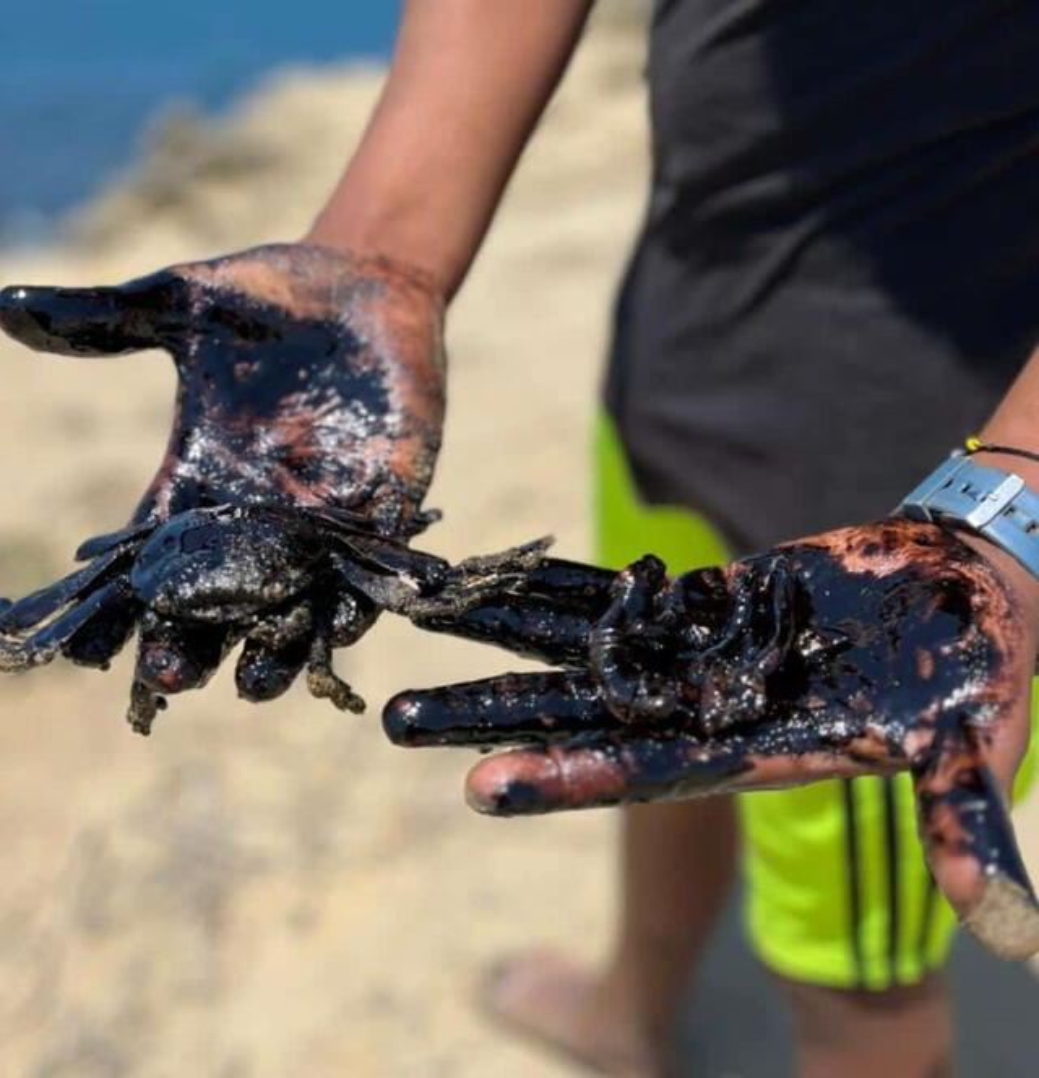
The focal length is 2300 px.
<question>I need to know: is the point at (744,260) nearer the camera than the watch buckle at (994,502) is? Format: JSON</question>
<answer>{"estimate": false}</answer>
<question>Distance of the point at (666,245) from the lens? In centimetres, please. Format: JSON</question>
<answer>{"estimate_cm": 105}</answer>
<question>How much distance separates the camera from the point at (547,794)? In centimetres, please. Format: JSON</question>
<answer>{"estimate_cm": 74}</answer>
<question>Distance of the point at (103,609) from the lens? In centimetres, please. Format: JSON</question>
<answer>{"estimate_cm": 84}</answer>
